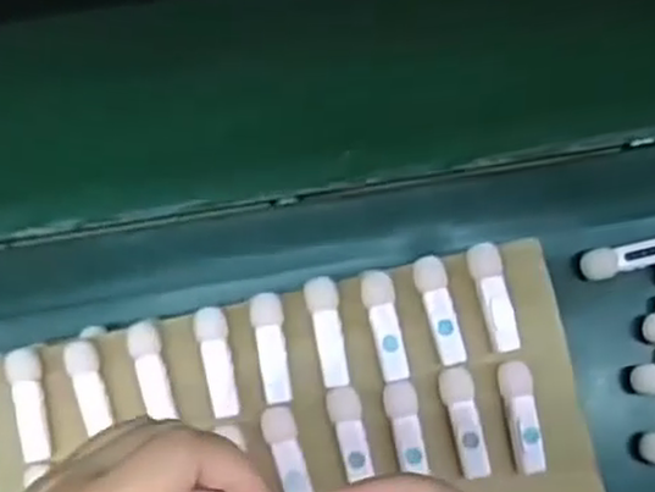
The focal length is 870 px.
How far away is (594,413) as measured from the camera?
0.576 metres

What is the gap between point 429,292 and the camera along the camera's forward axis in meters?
0.519

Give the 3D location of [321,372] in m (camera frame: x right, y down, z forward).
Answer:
(-0.004, 0.075, 0.507)

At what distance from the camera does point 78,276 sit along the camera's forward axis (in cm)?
58.8

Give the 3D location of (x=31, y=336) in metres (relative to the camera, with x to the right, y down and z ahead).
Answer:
(-0.192, 0.059, 0.554)

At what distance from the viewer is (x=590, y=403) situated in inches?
22.60

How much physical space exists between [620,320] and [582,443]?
0.105m

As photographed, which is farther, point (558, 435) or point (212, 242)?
point (212, 242)

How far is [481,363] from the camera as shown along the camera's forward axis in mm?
519

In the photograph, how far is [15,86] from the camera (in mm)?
590

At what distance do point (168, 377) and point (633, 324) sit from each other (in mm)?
309

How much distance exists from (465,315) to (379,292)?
0.176 ft

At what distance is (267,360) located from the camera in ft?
1.666

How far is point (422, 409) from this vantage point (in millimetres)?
510

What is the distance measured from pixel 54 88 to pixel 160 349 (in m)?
0.214

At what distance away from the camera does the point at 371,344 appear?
1.686ft

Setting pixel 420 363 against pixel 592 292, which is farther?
pixel 592 292

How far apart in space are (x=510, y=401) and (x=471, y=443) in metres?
0.034

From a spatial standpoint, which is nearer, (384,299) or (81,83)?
(384,299)

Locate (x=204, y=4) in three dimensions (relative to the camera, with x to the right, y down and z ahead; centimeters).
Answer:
(-8.8, -17.0, 62.5)

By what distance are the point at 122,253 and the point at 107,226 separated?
2.2cm
